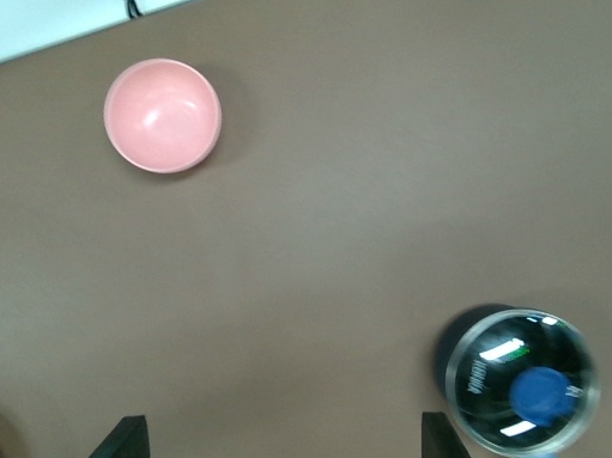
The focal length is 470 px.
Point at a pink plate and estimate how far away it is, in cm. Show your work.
Position in the image: (163, 108)
Opposite edges: (104, 115), (220, 115)
Size in pixels = 220 − 104 = 116 px
Physical size ≈ 14.3 cm
Depth = focal length × physical size / size in pixels = 470 × 14.3 / 116 = 57.9 cm
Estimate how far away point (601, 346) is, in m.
0.619
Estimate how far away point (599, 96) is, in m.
0.609
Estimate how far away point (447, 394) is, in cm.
53.5
